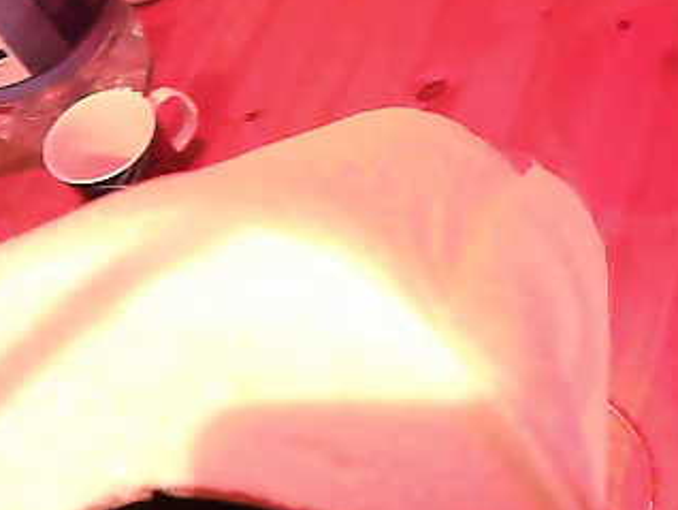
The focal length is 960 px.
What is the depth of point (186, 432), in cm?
9.3
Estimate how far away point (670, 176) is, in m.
0.661
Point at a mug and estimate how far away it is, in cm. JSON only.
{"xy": [107, 141], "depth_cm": 69.8}
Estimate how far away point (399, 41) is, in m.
0.777
